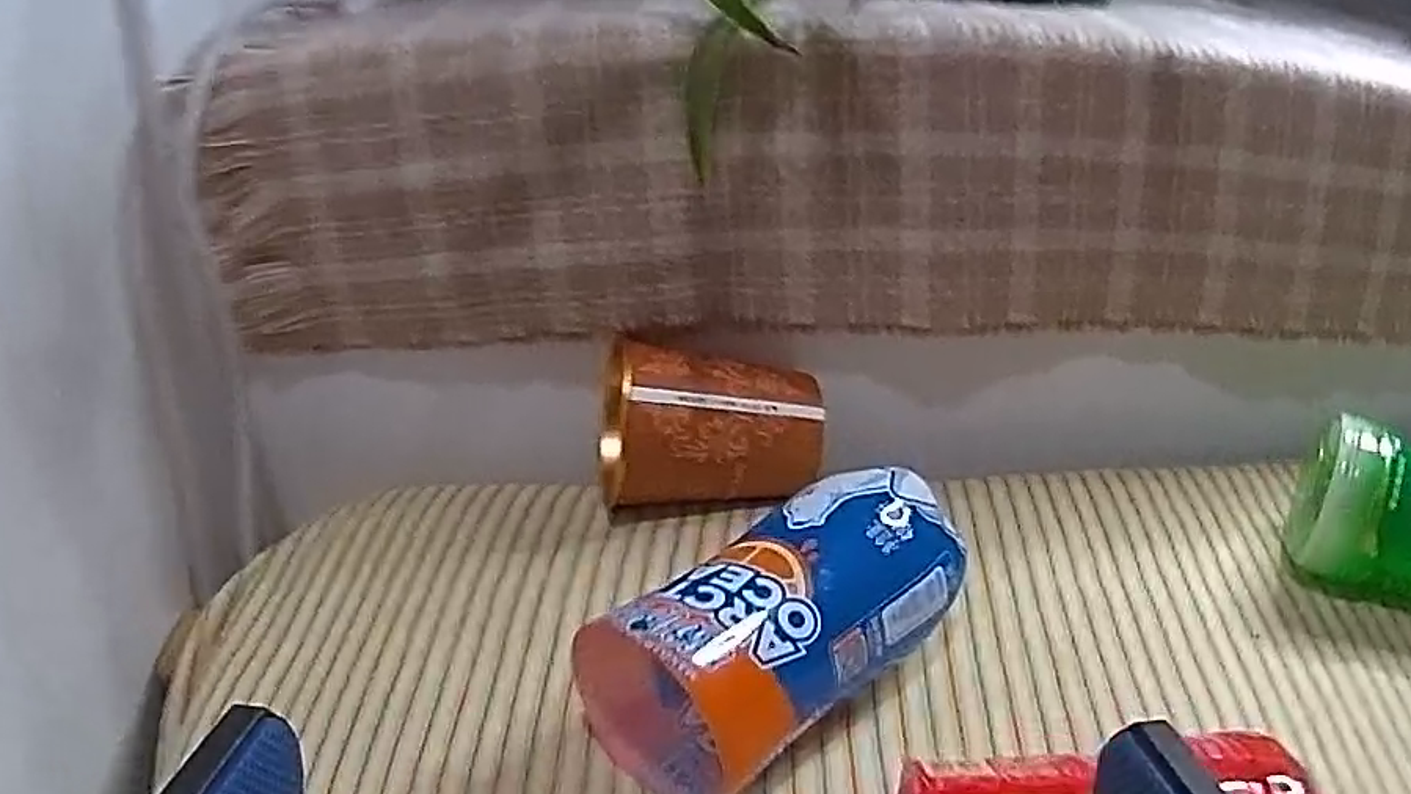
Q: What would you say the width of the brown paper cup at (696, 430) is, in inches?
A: 2.3
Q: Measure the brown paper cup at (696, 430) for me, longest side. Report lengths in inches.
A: 3.5
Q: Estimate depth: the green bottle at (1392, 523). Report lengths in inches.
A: 11.8
